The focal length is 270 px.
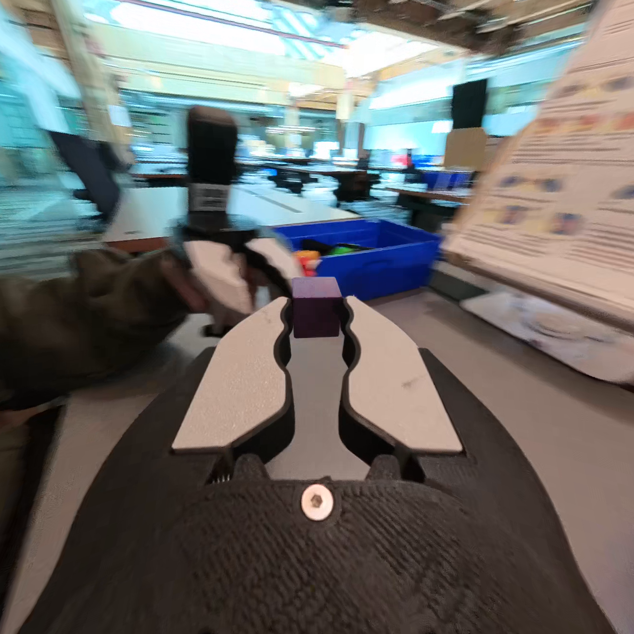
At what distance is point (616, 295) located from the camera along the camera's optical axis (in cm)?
28.4

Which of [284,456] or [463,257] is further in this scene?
[463,257]

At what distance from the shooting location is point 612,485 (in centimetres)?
22.8

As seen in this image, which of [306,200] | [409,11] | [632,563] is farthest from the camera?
[409,11]

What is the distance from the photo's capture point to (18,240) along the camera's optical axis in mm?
3040

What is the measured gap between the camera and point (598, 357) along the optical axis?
37.0 centimetres

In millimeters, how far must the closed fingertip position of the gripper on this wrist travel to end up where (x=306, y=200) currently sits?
1218

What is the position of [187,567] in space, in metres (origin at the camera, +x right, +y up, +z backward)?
(-0.021, -0.040, -0.042)

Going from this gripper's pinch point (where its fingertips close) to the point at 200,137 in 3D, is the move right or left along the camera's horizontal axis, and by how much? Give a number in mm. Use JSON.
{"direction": "left", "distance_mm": 89}

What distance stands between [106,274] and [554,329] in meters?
0.613

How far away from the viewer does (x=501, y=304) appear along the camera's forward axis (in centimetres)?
49.5

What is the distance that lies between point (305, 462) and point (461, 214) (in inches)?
16.98

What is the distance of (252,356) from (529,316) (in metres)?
0.523

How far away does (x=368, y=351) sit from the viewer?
3.64 inches

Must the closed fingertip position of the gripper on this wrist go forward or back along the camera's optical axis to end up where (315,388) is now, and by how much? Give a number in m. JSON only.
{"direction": "forward", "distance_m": 0.170}

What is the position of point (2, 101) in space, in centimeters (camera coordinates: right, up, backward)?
(-461.1, 315.6, -389.6)

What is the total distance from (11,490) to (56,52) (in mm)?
7350

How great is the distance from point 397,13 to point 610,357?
23.068 ft

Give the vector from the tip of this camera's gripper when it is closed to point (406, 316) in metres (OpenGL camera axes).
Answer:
(0.156, -0.007, -0.316)

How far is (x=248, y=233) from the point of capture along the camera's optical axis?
0.787 feet

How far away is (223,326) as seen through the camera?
0.662 ft

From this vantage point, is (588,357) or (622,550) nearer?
(622,550)

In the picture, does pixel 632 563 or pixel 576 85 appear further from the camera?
pixel 576 85

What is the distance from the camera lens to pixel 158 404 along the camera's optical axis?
0.241ft

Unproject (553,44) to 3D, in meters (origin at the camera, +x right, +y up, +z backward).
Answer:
(4.358, 5.027, -4.906)

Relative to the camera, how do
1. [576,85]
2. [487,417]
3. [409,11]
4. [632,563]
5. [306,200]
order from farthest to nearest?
[409,11], [306,200], [576,85], [632,563], [487,417]

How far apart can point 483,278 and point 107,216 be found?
129.6 centimetres
